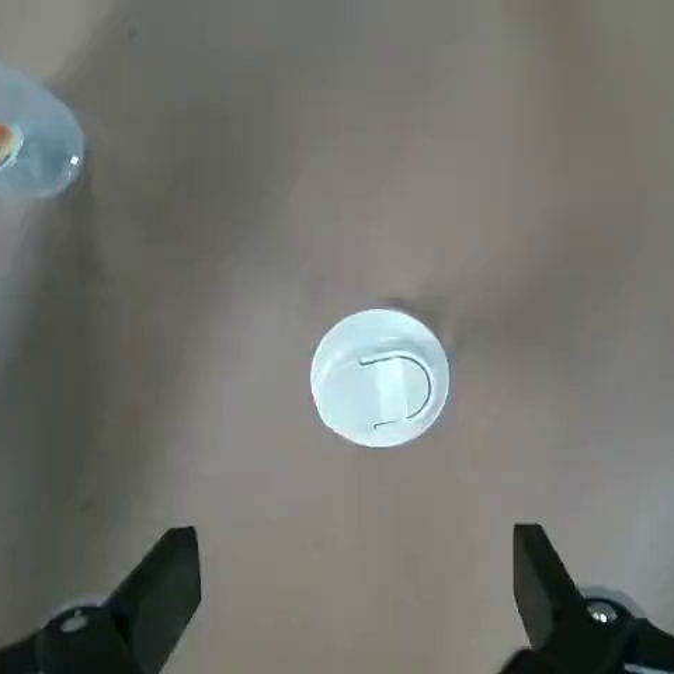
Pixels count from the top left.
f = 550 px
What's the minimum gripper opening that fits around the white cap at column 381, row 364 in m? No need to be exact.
0.05 metres
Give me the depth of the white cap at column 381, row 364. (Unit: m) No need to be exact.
0.20 metres
